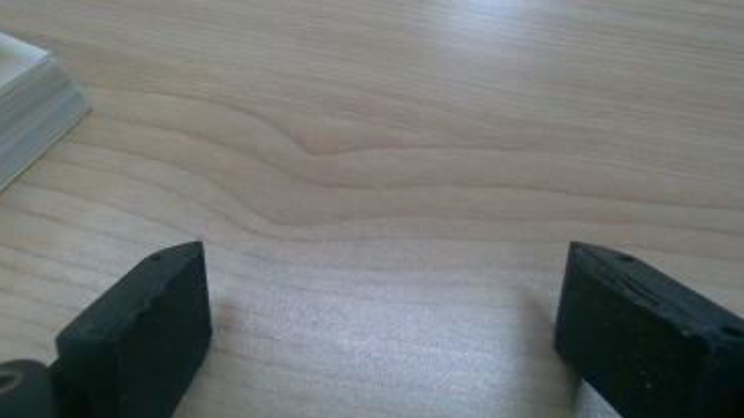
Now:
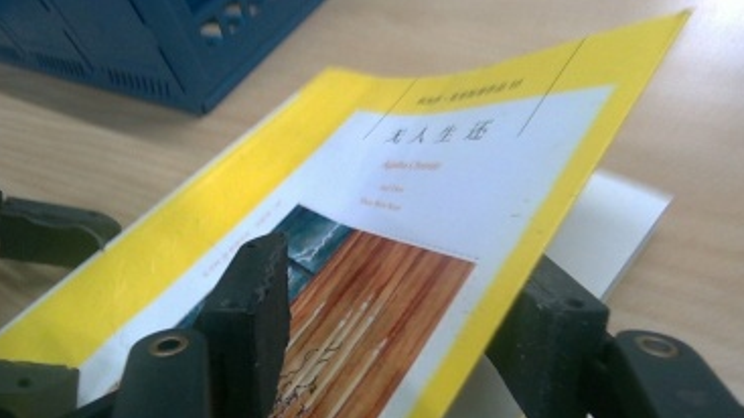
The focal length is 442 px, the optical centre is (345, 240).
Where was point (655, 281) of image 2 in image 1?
[74, 155]
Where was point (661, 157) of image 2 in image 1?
[134, 38]
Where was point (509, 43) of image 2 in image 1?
out of view
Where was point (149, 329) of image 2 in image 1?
out of view
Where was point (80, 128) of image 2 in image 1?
out of view
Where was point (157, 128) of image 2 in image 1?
out of view
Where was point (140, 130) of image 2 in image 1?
out of view
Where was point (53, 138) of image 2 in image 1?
out of view
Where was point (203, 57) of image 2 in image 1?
out of view
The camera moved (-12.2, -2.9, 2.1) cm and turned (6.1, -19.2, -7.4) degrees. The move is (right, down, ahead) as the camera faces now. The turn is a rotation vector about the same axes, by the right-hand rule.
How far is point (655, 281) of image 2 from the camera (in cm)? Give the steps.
In image 1: (74, 155)
Lens distortion: small
Without the rotation = (74, 155) rotated by (-6.1, 19.2, 7.4) degrees = (259, 190)
Disparity in x = 259 - 655 = -396 px
Pixels from centre = 259 - 345 = -86 px
Depth = (focal length * move right - pixels from centre * move ahead) / disparity = (442 * (-12.2) - (-86) * 2.1) / (-396) = (-5392.4 - (-180.6)) / (-396) = -5211.8 / (-396) = 13.2 cm
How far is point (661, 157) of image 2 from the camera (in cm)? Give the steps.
In image 1: (134, 38)
Lens distortion: small
Without the rotation = (134, 38) rotated by (-6.1, 19.2, 7.4) degrees = (321, 93)
Disparity in x = 321 - 661 = -340 px
Pixels from centre = 321 - 345 = -24 px
Depth = (focal length * move right - pixels from centre * move ahead) / disparity = (442 * (-12.2) - (-24) * 2.1) / (-340) = (-5392.4 - (-50.4)) / (-340) = -5342 / (-340) = 15.7 cm
